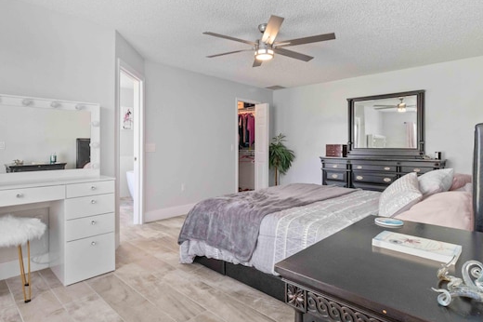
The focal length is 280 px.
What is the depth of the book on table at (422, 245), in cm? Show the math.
Opposite edges: (372, 238), (459, 256)
Real span ≈ 27.8 cm
Apparent span = √((459 - 372)² + (256 - 238)²) = 89 px
Distance = focal length · real span / apparent span = 280 · 27.8 / 89 = 87.5 cm
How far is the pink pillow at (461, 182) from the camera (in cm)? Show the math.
Opposite edges: (452, 182), (471, 182)
Real span ≈ 17.8 cm
Apparent span = 471 - 452 = 19 px
Distance = focal length · real span / apparent span = 280 · 17.8 / 19 = 262.3 cm
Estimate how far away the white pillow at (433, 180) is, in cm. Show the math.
Opposite edges: (419, 186), (454, 176)
Real span ≈ 29.0 cm
Apparent span = √((454 - 419)² + (186 - 176)²) = 36 px
Distance = focal length · real span / apparent span = 280 · 29.0 / 36 = 225.6 cm
